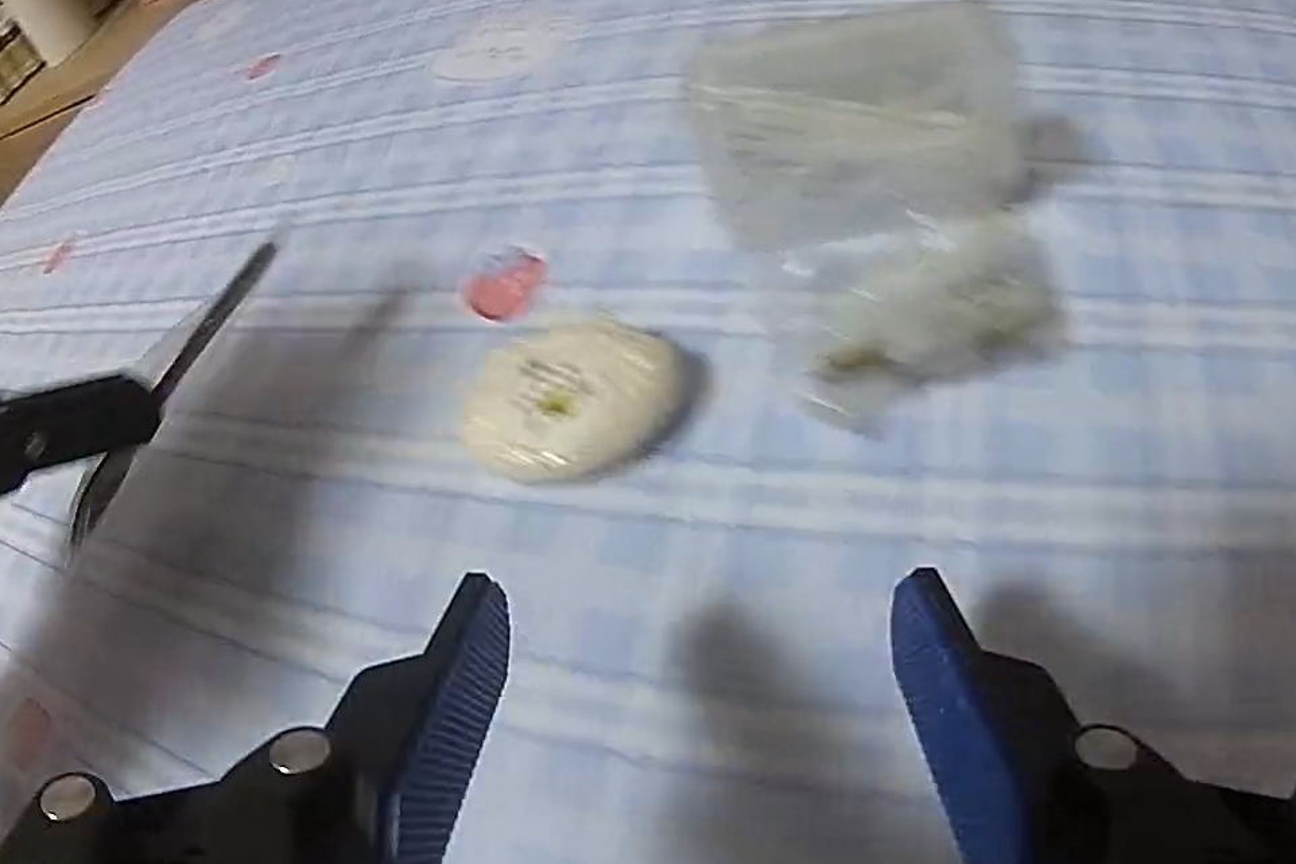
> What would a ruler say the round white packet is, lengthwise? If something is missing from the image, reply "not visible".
About 5.5 centimetres.
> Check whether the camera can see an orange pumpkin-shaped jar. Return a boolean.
False
